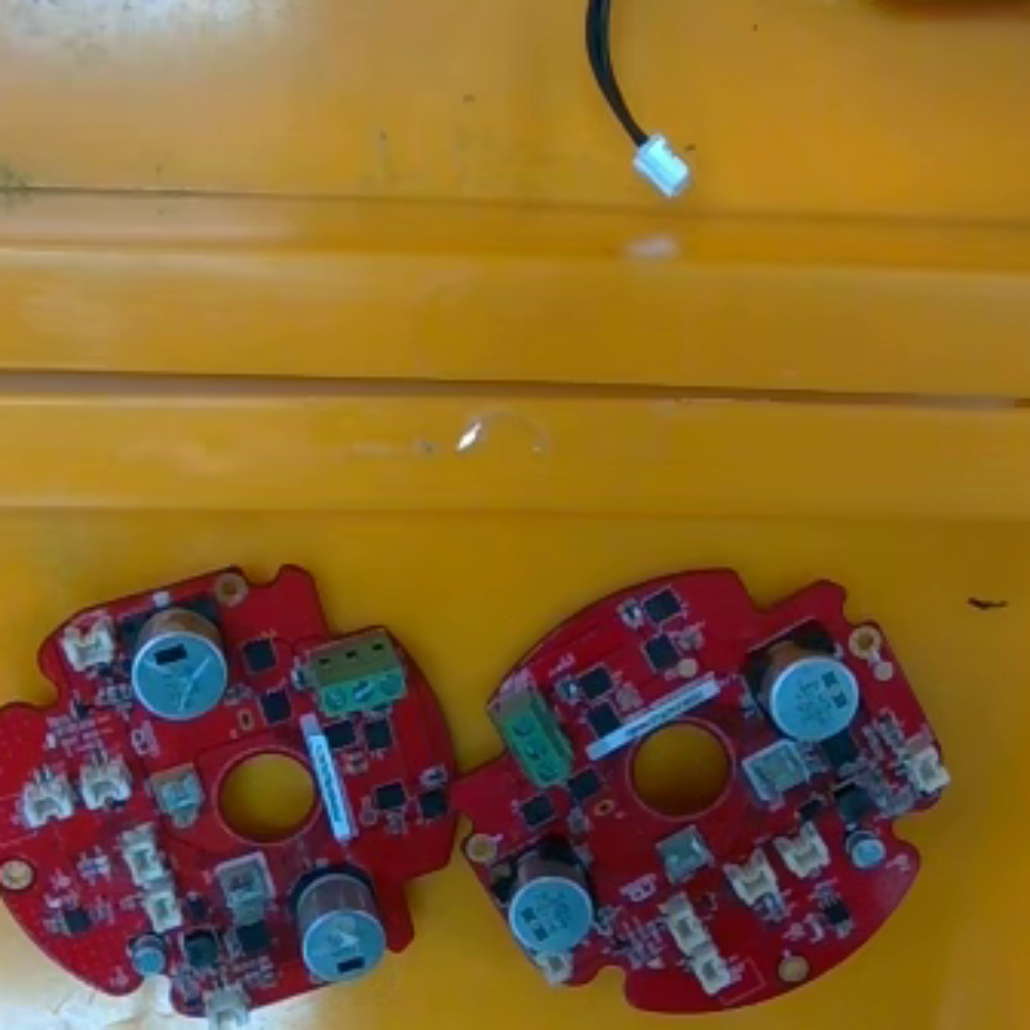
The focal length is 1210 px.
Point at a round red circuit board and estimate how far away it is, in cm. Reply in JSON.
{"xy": [820, 743], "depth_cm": 23.3}
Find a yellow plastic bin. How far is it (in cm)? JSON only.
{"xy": [99, 164], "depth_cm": 19.7}
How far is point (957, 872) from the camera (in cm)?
26.0
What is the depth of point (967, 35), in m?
0.195
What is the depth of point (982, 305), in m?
0.149
